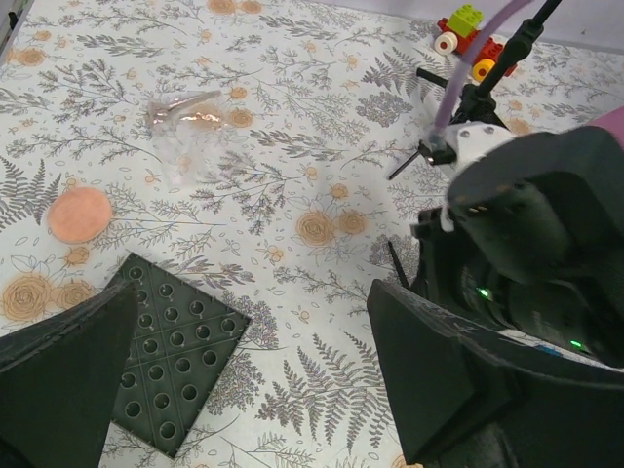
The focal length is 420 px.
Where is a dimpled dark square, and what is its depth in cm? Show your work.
Position in the image: (190, 329)
Opposite edges: (113, 421), (189, 285)
Size in pixels = sqrt((189 - 113)**2 + (421 - 285)**2) = 156 px
Actual size ~ 12.6 cm
Depth = focal length * actual size / size in pixels = 420 * 12.6 / 156 = 33.9 cm
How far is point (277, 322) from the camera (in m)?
0.39
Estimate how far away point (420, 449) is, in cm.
10.3
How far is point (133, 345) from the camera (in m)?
0.35
